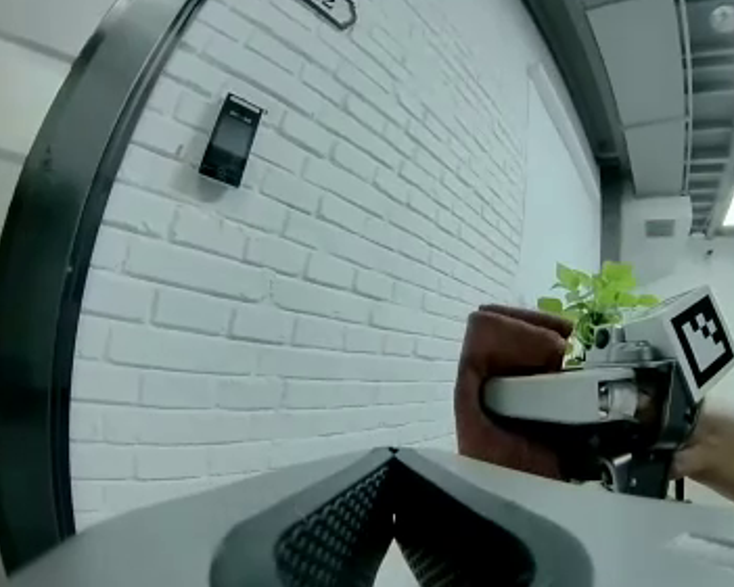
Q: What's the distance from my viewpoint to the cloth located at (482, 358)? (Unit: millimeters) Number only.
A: 194
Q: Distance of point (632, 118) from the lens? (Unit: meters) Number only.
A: 2.000
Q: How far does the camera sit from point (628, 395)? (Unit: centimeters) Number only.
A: 15.8
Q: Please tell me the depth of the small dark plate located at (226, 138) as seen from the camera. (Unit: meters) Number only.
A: 0.473
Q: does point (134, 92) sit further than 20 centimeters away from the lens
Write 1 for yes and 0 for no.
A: 1
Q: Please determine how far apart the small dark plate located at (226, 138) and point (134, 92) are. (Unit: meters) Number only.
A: 0.159
